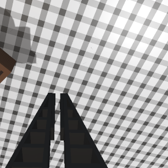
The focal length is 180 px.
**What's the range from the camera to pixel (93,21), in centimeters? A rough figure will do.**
~16 centimeters

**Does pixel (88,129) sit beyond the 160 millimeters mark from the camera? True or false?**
True

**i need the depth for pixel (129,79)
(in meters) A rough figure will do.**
~0.19 meters

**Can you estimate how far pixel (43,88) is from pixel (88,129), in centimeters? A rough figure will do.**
~8 centimeters

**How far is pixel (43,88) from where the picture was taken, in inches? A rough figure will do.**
~7 inches

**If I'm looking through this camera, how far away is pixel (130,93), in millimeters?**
~204 millimeters

